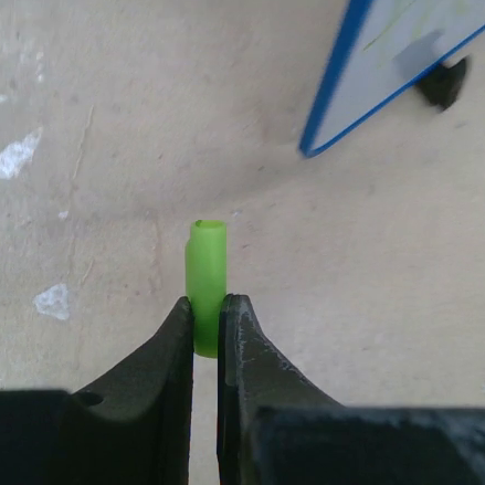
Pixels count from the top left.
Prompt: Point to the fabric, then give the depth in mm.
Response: No fabric in this image

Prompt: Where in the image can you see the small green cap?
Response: <206, 263>

